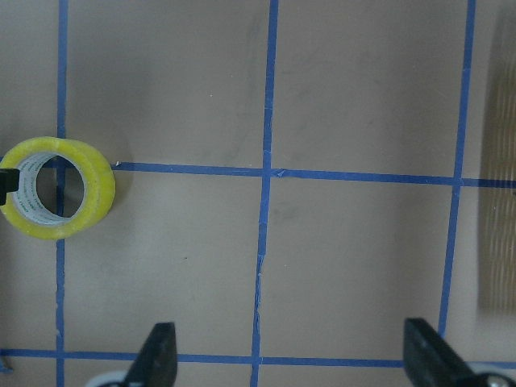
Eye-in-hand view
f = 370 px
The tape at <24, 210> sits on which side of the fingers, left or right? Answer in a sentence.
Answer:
Aligning the TCP with the tape at <24, 210> requires a shift to the left.
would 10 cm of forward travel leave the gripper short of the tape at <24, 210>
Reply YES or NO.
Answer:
YES
